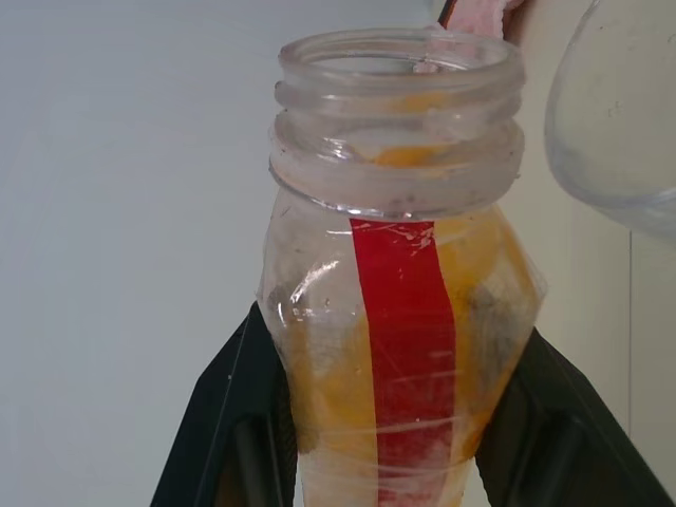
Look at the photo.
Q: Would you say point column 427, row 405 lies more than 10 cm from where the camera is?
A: no
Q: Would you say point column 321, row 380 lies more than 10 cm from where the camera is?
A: no
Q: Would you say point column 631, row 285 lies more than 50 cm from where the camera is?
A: no
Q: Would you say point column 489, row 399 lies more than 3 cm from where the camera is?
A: yes
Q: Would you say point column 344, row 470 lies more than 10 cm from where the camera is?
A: no
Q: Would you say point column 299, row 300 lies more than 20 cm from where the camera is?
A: no
